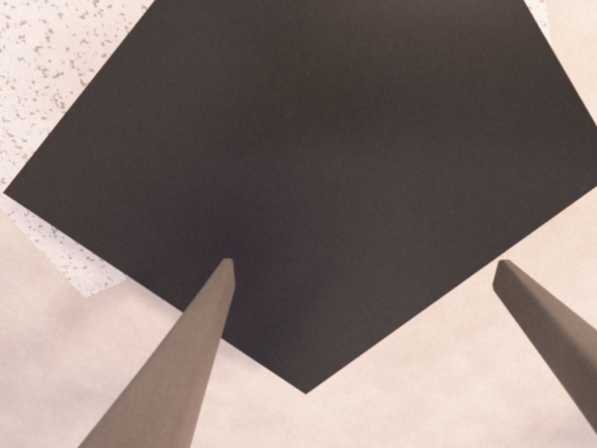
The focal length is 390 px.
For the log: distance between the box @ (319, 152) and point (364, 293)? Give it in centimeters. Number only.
9.3
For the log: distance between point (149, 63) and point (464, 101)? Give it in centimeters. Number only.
14.6
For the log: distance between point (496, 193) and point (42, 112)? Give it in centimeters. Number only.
27.8
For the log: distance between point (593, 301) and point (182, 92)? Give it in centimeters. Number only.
38.8
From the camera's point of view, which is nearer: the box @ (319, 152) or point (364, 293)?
box @ (319, 152)
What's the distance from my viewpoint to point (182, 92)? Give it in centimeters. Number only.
17.7
